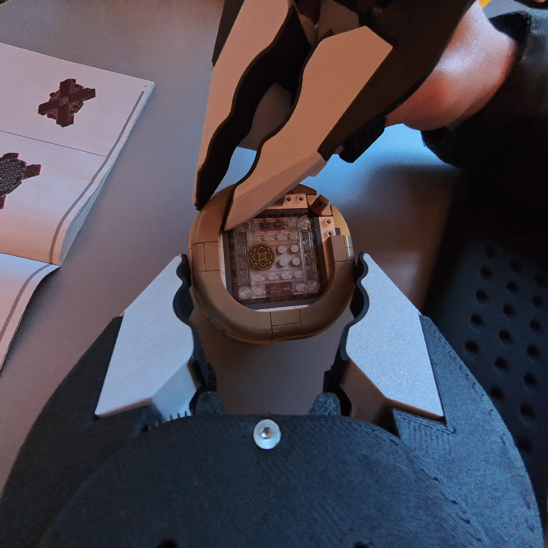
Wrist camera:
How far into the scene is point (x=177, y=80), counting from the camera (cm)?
23.3 cm
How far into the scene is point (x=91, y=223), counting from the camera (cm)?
17.8 cm
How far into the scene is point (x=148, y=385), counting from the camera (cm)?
6.4 cm
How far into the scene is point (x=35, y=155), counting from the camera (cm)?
18.7 cm
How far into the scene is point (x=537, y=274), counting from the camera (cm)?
19.1 cm
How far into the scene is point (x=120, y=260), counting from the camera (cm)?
17.3 cm
